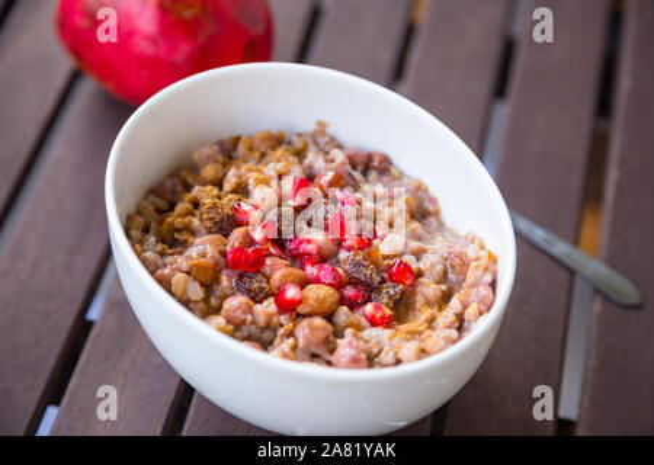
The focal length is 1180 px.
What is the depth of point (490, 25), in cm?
58.1
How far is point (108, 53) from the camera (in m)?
0.494
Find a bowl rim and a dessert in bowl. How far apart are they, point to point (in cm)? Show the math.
Bowl rim: pixel (262, 355), depth ≈ 36.7 cm
Dessert in bowl: pixel (316, 265), depth ≈ 41.4 cm
Offset in the image plane ≈ 3.1 cm
Depth offset = 41.4 − 36.7 = 4.7 cm
Distance = √(offset in the image plane² + depth offset²) = √(3.1² + 4.7²) = 5.6 cm
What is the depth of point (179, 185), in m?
0.450
